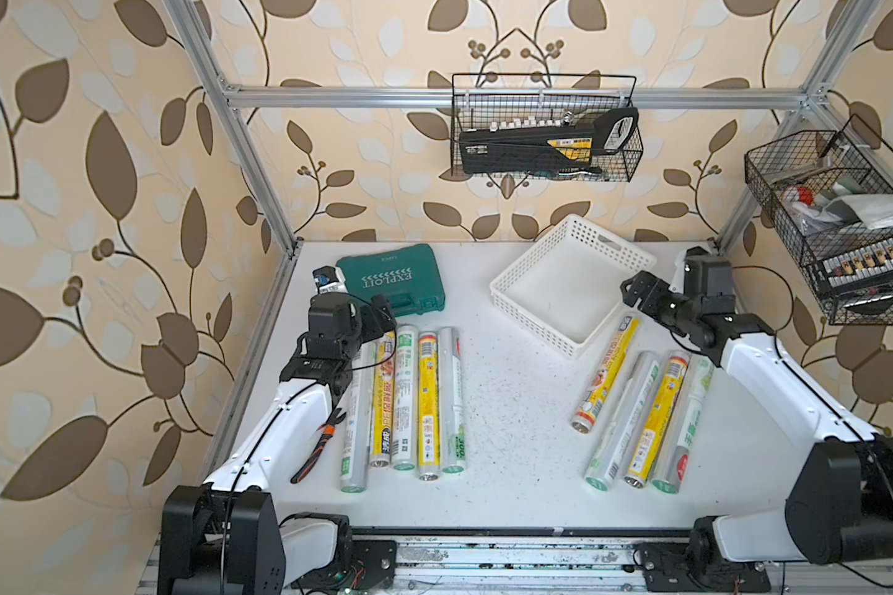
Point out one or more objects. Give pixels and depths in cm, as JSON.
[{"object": "horizontal aluminium frame bar", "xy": [233, 97], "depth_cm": 92.9}, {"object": "black yellow tool in basket", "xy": [574, 142], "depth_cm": 82.3}, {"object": "aluminium base rail", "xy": [422, 566], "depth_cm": 76.3}, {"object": "green white roll", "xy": [682, 426], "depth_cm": 86.5}, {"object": "white folded paper", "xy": [874, 211], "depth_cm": 64.6}]
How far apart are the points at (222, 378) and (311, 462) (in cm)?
29.8
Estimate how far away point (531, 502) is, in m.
0.824
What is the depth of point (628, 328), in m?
1.019
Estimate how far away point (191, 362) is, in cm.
87.4
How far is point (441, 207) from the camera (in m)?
1.181
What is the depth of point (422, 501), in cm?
84.0
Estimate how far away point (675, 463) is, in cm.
82.2
